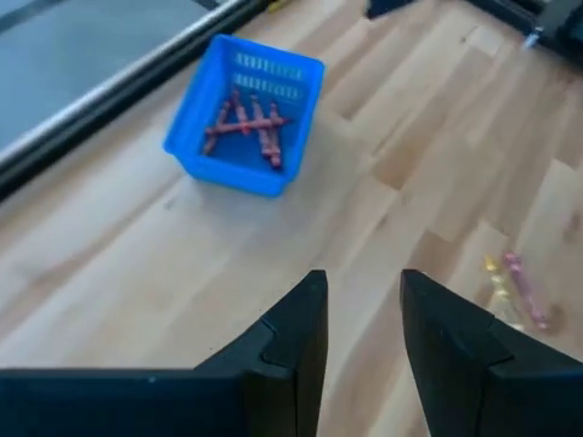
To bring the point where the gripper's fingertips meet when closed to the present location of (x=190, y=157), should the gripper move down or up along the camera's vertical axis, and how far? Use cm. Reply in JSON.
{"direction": "up", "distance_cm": 7.2}

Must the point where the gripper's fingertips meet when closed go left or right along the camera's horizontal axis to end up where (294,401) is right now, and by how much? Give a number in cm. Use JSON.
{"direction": "left", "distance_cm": 2.1}

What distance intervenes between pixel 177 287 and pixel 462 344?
308mm

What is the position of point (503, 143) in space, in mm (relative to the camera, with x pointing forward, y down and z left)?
(455, -91, -259)

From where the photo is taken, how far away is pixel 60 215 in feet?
1.194

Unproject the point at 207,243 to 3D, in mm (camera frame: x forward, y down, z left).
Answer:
(364, 23, 75)

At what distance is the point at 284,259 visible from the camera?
364 millimetres

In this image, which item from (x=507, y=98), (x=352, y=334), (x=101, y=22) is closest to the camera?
(x=352, y=334)

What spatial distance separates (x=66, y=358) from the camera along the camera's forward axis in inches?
12.28

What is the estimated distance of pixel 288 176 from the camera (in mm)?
341

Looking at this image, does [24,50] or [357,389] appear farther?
[24,50]

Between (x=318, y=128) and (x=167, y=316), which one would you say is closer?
(x=167, y=316)

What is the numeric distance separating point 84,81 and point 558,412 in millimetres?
1786

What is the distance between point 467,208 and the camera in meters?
0.408

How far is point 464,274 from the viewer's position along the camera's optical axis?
372 millimetres

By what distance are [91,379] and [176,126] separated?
33.6 cm

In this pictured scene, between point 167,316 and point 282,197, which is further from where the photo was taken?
point 282,197

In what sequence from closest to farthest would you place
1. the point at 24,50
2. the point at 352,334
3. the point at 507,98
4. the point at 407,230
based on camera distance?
the point at 352,334
the point at 407,230
the point at 507,98
the point at 24,50

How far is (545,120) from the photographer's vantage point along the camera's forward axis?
481 millimetres

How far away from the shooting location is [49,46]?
1.614 metres

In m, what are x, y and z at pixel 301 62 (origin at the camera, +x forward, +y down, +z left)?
(0.406, -0.160, -0.011)

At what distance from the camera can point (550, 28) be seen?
0.540 metres

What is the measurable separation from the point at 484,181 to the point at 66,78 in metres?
1.611

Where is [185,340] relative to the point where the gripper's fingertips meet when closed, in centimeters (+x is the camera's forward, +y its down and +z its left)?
(21.7, 7.8, 10.6)

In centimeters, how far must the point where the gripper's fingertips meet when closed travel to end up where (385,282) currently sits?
26.6

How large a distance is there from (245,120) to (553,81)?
1.440 ft

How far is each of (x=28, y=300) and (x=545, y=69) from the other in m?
0.667
